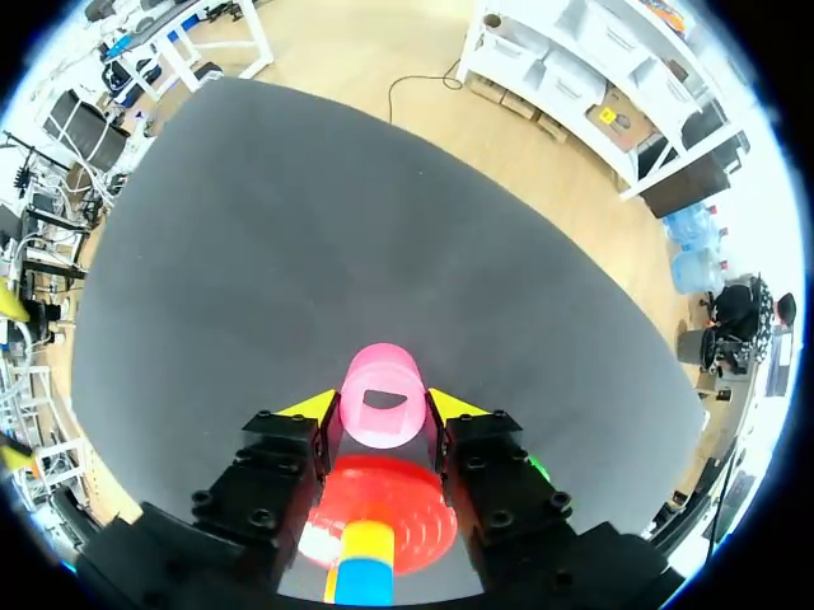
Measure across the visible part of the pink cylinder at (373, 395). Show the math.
Actual size ~ 3.5 cm
Opposite edges: (341, 395), (424, 395)
Size in the image = 424 - 341 = 83 px
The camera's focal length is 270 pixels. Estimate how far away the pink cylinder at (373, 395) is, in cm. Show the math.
Depth = focal length * actual size / size in the image = 270 * 3.5 / 83 = 11.4 cm
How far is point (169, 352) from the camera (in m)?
0.202
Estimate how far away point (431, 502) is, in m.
0.178
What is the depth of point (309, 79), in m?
1.032
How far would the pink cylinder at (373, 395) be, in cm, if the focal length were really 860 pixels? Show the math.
Depth = focal length * actual size / size in the image = 860 * 3.5 / 83 = 36.3 cm
